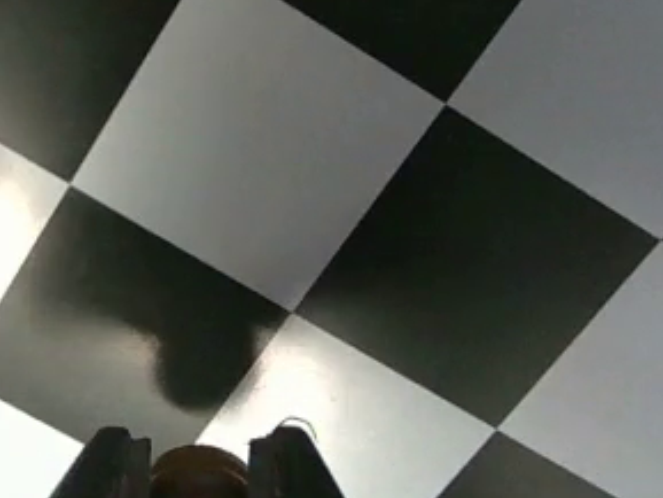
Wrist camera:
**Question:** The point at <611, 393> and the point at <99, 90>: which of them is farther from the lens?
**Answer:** The point at <611, 393>.

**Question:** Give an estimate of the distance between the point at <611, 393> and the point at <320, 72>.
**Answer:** 2.2in.

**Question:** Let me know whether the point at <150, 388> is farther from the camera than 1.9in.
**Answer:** Yes.

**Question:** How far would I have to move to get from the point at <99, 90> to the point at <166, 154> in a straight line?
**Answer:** 0.4in.

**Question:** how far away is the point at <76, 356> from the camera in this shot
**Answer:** 4.5in.

